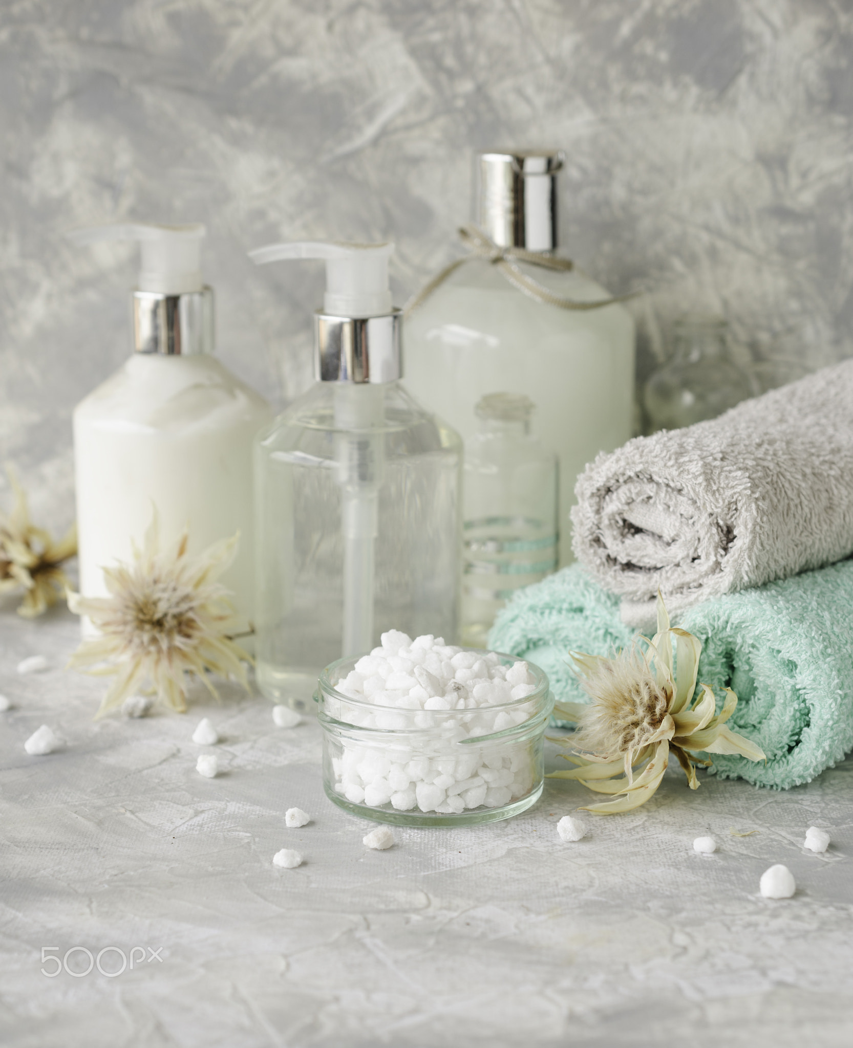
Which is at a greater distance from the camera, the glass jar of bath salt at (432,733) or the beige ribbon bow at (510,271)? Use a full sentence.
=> Between the glass jar of bath salt at (432,733) and the beige ribbon bow at (510,271), the one lying at greater depth is the beige ribbon bow.
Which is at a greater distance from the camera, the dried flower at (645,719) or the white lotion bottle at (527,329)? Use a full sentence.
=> Between the dried flower at (645,719) and the white lotion bottle at (527,329), the one lying at greater depth is the white lotion bottle.
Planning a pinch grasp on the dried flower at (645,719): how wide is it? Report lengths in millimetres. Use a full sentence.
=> The estimated width of the dried flower at (645,719) is 61 mm.
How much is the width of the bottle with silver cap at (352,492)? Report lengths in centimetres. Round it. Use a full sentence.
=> The span of the bottle with silver cap at (352,492) from edge to edge is 8 cm.
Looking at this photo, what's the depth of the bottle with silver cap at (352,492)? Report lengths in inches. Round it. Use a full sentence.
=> The estimated depth of the bottle with silver cap at (352,492) from the camera is 26 in.
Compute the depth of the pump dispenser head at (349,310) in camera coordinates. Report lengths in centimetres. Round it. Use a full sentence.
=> The depth of the pump dispenser head at (349,310) is 64 cm.
